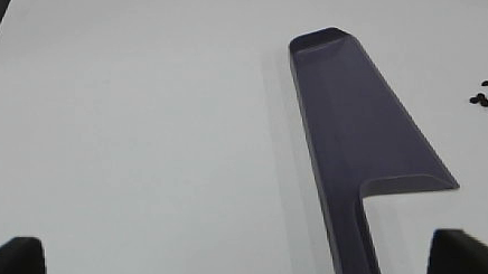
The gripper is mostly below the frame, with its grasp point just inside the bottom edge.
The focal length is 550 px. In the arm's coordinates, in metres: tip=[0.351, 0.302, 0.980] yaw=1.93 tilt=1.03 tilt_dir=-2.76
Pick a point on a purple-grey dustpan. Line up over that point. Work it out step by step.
Purple-grey dustpan: pixel (359, 122)
Where the gripper would land: below the image
Offset right in the image ≈ 0.116 m
Offset up in the image ≈ 0.271 m
Image right, in the arm's axes = (cos(yaw), sin(yaw)) = (cos(1.93), sin(1.93)) = (-0.352, 0.936)
Image up, in the arm's axes = (-sin(yaw), cos(yaw)) = (-0.936, -0.352)
Move = offset right × image right + offset up × image up = 0.116 × (-0.352, 0.936) + 0.271 × (-0.936, -0.352) = (-0.294, 0.013) m
New position = tip + move = (0.351, 0.302) + (-0.294, 0.013) = (0.057, 0.315) m
Length of the move = √((-0.294)² + 0.013²) = 0.294 m
Lined up before moving (within 0.02 m)? 0.294 ≥ 0.02, so no
